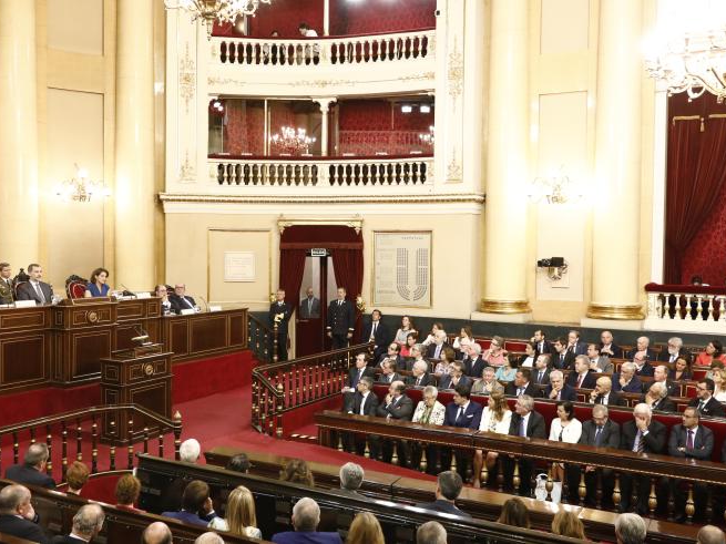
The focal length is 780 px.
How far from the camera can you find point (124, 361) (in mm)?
7497

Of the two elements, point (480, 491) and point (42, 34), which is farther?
point (42, 34)

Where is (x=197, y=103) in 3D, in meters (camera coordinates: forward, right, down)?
(12.90, -2.73, -2.79)

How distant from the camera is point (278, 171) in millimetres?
13175

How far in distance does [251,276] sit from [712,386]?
767cm

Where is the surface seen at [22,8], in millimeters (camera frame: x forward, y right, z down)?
(10948, -4776, -3703)

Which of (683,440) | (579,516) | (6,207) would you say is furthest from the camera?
(6,207)

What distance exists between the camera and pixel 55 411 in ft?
26.9

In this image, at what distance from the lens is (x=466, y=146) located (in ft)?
40.0

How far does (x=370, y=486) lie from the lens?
515 centimetres

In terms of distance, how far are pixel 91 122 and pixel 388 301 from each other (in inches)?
215

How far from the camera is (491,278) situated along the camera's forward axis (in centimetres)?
1199

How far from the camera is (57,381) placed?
826 centimetres

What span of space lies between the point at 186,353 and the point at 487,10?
711cm

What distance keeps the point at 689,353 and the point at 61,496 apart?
8.11 metres

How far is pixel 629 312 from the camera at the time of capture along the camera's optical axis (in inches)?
436

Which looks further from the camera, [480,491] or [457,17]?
[457,17]

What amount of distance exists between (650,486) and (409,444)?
2.01m

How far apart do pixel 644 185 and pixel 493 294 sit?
2721mm

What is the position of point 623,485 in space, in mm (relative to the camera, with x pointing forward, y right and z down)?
(5812, 1944, 1597)

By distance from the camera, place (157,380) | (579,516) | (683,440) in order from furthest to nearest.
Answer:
(157,380), (683,440), (579,516)

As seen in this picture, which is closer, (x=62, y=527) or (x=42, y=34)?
(x=62, y=527)

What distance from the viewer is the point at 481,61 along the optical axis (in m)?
12.3
